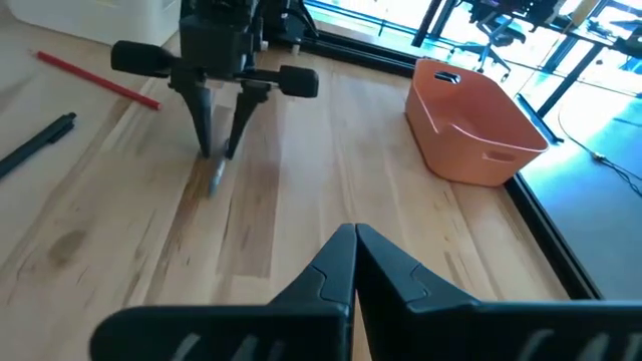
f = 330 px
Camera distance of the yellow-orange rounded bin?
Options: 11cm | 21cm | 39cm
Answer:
39cm
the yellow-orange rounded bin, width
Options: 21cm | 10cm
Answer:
21cm
